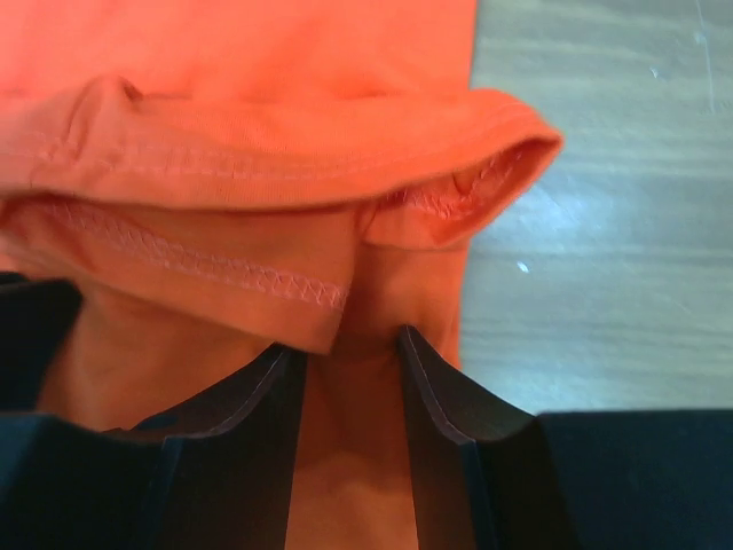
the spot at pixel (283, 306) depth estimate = 11.4cm.
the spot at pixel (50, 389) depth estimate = 14.5cm.
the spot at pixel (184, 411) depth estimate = 8.0cm.
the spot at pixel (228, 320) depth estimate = 11.4cm.
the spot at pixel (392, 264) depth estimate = 12.9cm.
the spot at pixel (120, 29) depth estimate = 13.8cm.
